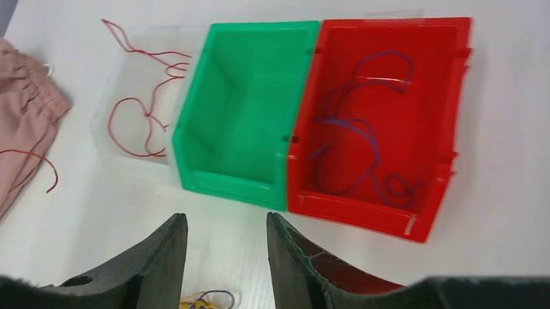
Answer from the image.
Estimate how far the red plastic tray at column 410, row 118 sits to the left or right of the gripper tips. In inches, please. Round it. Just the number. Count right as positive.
+7
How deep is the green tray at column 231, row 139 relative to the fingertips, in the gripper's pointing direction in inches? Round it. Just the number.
8
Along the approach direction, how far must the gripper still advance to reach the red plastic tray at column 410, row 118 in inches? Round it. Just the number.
7
